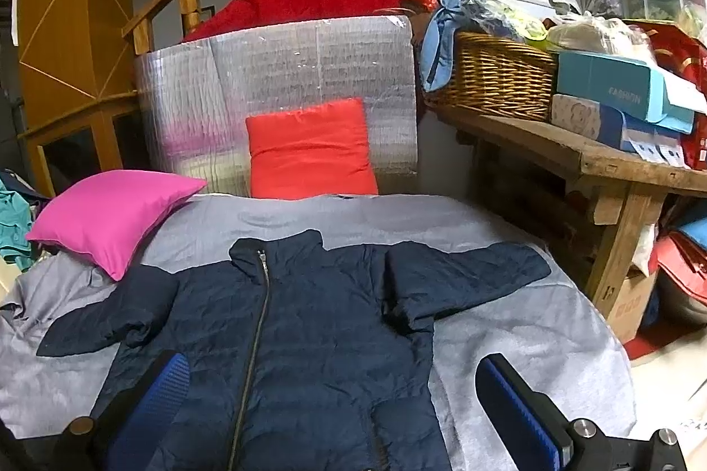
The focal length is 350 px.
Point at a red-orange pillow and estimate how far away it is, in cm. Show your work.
Location: (313, 150)
Opposite edges: (250, 153), (368, 146)
Apparent span = √((368 − 250)² + (153 − 146)²) = 118 px
Physical span ≈ 40.7 cm
Distance from the camera = focal length × physical span ÷ apparent span = 350 × 40.7 ÷ 118 = 120.7 cm
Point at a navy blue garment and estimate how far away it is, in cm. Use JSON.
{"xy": [300, 465], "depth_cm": 31.9}
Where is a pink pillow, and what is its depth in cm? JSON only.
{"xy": [100, 219], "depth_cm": 70.1}
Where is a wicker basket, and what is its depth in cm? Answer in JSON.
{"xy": [500, 77], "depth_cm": 71.5}
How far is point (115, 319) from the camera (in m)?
0.489
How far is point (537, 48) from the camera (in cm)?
65.6
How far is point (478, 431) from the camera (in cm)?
33.0
